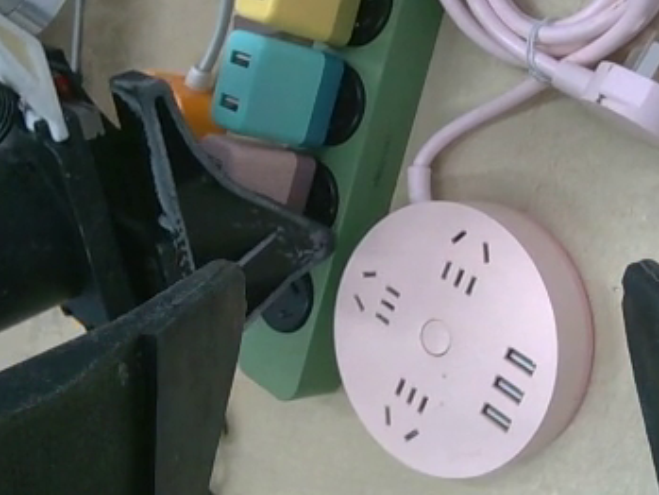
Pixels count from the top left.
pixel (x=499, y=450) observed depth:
27.2 centimeters
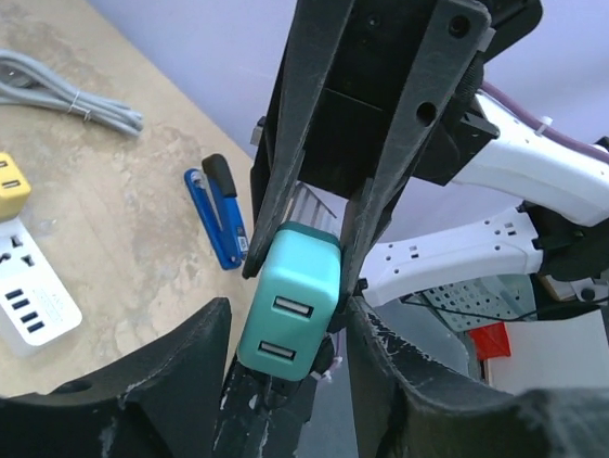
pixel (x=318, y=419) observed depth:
53.8 centimeters
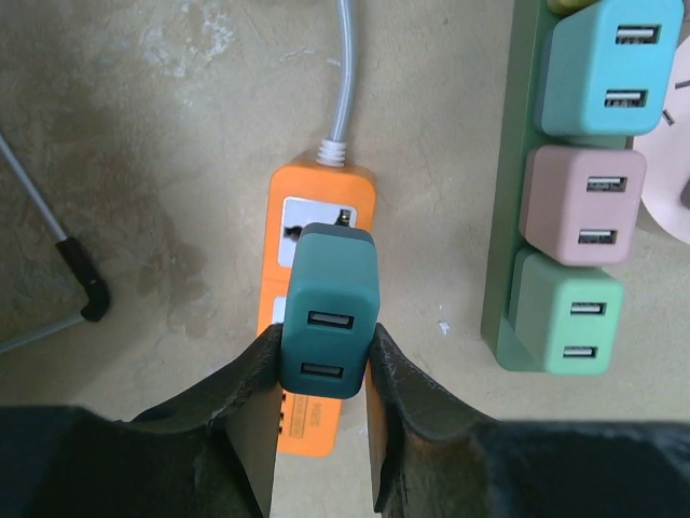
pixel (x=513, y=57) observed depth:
18.9 centimeters
